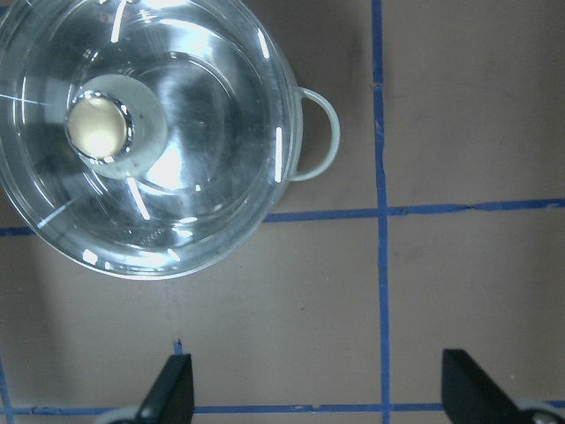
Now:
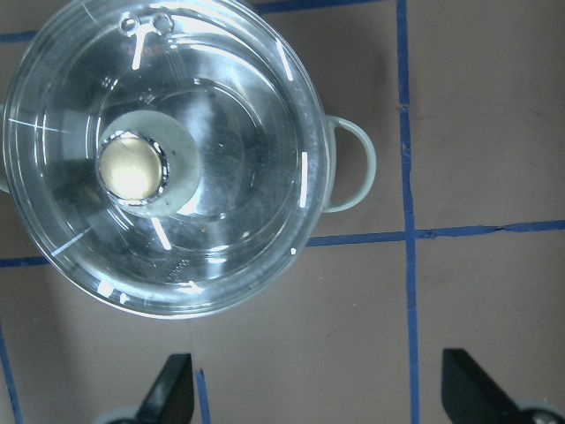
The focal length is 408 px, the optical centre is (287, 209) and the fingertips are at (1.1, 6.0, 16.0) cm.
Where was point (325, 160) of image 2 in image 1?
[289, 128]
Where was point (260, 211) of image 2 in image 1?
[234, 183]
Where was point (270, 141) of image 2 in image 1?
[244, 115]
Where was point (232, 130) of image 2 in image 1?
[208, 104]
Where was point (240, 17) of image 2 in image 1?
out of view
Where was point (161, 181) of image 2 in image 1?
[126, 140]
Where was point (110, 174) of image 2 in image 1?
[78, 132]
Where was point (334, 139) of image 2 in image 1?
[300, 108]
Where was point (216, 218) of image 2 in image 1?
[192, 190]
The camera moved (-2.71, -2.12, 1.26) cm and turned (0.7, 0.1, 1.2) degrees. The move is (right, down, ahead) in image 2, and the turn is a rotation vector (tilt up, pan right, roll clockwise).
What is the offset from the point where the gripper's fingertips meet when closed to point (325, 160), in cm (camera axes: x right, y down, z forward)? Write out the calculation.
In image 1: (289, 128)
Lens distortion: small
Corrected for the turn = (289, 128) rotated by (-0.7, -0.1, -1.2) degrees = (287, 133)
Shift in x = 287 - 325 = -38 px
Pixels from centre = 287 - 287 = 0 px
Depth = (focal length * move right - pixels from centre * move ahead) / shift = (408 * (-2.71) - 0 * 1.26) / (-38) = (-1105.68 - 0) / (-38) = -1105.68 / (-38) = 29.1 cm
Right of the camera = (x - centre x) * depth / focal length = (325 - 287) * 29.1 / 408 = 2.7 cm
Down from the camera = (y - centre y) * depth / focal length = (160 - 209) * 29.1 / 408 = -3.5 cm
Offset = (right, down, depth) - fingertips = (2.7, -3.5, 29.1) - (1.1, 6.0, 16.0) = (1.6, -9.5, 13.1) cm
Is that point where the fingertips would close? no
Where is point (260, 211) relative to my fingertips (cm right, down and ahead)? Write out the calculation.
In image 1: (234, 183)
Lens distortion: small
Corrected for the turn = (234, 183) rotated by (-0.7, -0.1, -1.2) degrees = (233, 189)
Shift in x = 233 - 260 = -27 px
Pixels from centre = 233 - 287 = -54 px
Depth = (focal length * move right - pixels from centre * move ahead) / shift = (408 * (-2.71) - (-54) * 1.26) / (-27) = (-1105.68 - (-68.04)) / (-27) = -1037.64 / (-27) = 38.4 cm
Right of the camera = (x - centre x) * depth / focal length = (260 - 287) * 38.4 / 408 = -2.5 cm
Down from the camera = (y - centre y) * depth / focal length = (211 - 209) * 38.4 / 408 = 0.2 cm
Offset = (right, down, depth) - fingertips = (-2.5, 0.2, 38.4) - (1.1, 6.0, 16.0) = (-3.6, -5.8, 22.4) cm
Is that point where the fingertips would close? no
